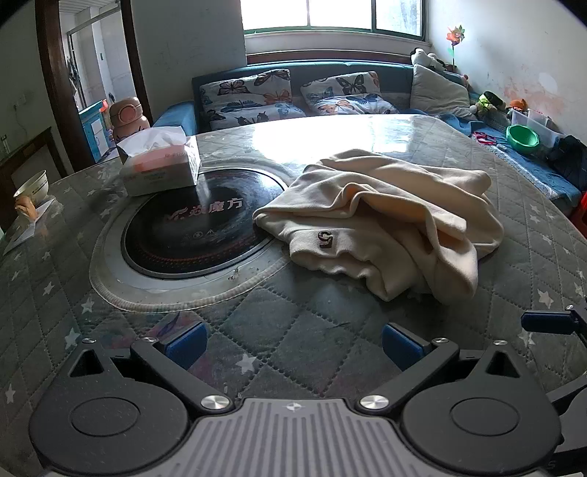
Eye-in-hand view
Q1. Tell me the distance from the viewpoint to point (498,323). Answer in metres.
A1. 0.188 metres

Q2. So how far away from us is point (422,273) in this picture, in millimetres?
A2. 203 millimetres

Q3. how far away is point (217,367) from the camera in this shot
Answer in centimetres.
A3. 18.3 centimetres

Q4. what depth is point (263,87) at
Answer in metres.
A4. 1.509 metres

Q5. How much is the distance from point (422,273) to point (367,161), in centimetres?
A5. 20.8 centimetres

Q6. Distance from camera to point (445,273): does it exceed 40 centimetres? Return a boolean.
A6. false

